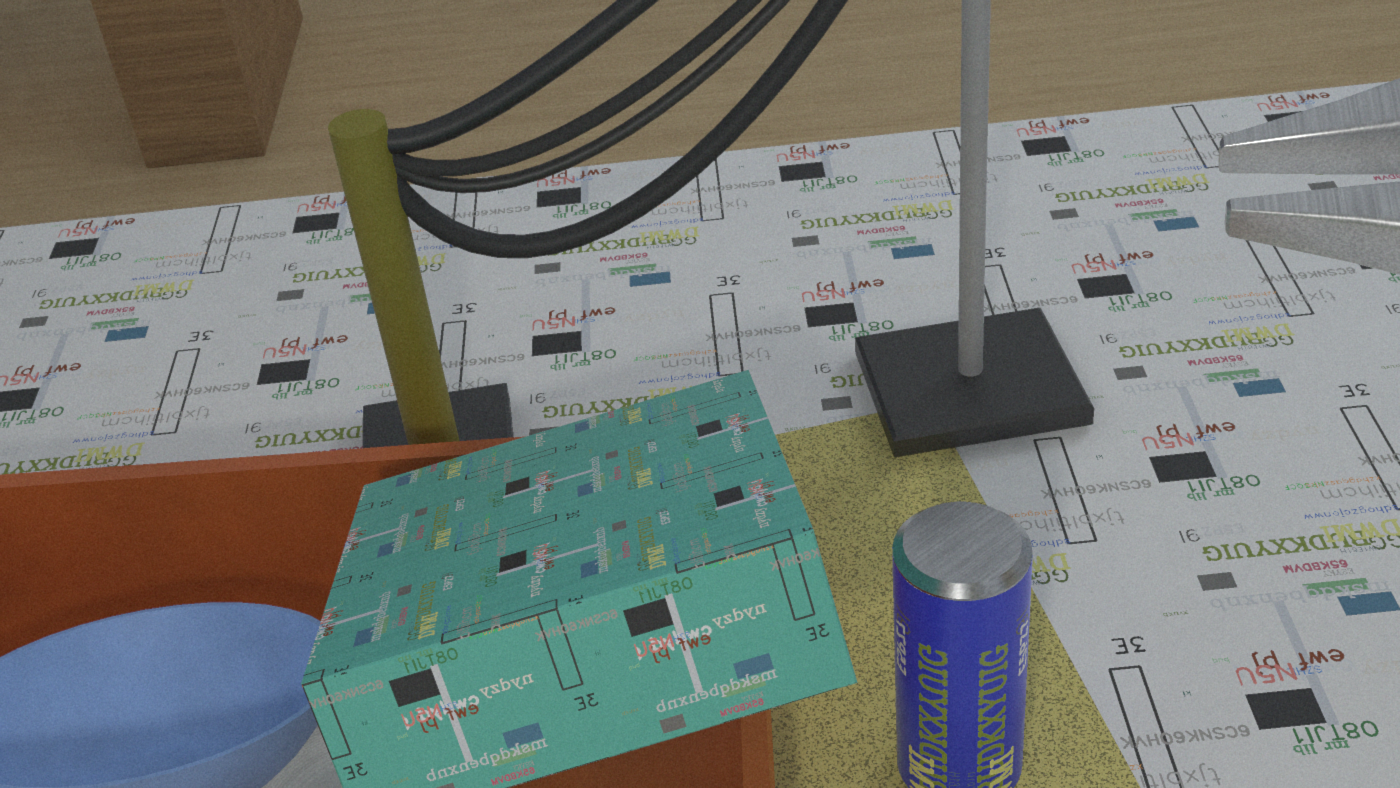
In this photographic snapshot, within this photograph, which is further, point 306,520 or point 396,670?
point 306,520

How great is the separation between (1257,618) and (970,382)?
0.202m

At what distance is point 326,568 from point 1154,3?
8.021ft

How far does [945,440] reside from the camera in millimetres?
888

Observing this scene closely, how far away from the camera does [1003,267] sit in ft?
3.341

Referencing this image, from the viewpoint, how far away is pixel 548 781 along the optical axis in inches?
29.25

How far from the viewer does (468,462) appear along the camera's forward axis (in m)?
0.743

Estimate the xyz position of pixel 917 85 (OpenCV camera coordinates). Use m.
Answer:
(0.358, -0.508, 2.810)

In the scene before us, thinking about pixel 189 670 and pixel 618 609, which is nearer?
pixel 618 609

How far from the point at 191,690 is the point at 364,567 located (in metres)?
0.164

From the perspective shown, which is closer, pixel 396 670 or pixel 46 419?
pixel 396 670

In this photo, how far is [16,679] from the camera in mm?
740

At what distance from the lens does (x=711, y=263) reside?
104.8cm

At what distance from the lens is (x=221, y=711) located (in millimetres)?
759

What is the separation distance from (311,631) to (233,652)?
0.156 feet

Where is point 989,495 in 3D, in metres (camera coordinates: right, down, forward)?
(0.147, 0.051, 0.865)

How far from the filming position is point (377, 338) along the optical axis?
1.017 m
